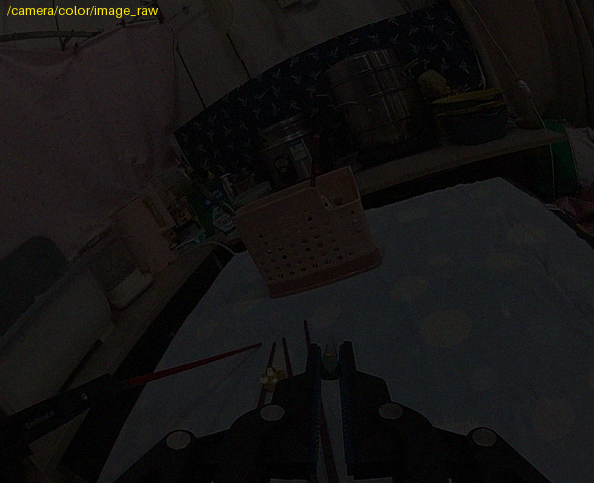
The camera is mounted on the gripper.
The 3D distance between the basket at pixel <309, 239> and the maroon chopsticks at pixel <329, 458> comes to 292 mm.
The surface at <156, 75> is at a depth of 1229 mm.
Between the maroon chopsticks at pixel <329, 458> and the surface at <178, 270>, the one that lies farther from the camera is the surface at <178, 270>.
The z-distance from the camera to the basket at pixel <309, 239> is 429 mm.
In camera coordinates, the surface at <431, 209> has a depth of 525 mm.
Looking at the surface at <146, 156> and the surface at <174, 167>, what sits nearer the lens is the surface at <146, 156>.
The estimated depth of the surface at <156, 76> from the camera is 1229 mm.
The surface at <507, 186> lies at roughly 481 mm from the camera.
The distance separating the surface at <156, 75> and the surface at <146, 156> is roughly 439 mm.
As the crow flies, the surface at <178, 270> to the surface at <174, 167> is 864 mm.
